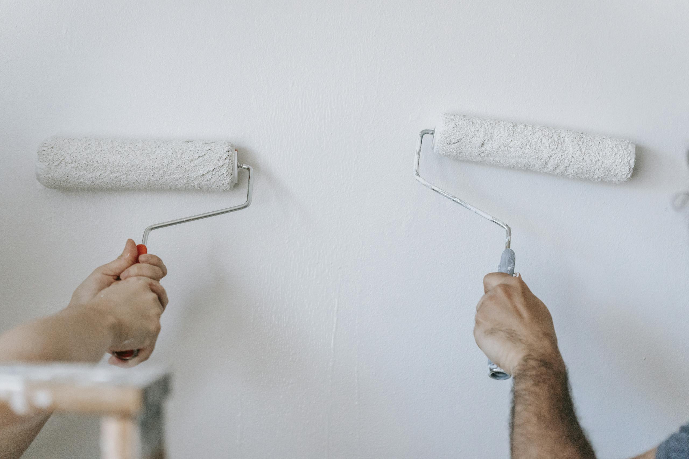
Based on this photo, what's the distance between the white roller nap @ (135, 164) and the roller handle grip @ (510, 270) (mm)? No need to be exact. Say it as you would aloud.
Four hundred forty-six millimetres
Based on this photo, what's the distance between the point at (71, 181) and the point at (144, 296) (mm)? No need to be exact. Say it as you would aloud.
One hundred sixty-seven millimetres
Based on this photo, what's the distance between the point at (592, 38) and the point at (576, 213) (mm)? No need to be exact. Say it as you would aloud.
Two hundred sixteen millimetres
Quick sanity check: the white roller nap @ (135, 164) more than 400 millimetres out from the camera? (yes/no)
Yes
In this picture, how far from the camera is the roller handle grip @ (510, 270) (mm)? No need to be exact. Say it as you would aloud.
Seven hundred sixty-two millimetres
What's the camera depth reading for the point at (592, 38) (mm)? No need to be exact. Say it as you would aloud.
Eight hundred fourteen millimetres
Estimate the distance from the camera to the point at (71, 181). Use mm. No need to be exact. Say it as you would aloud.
Seven hundred fifty-six millimetres
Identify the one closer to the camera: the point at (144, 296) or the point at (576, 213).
The point at (144, 296)
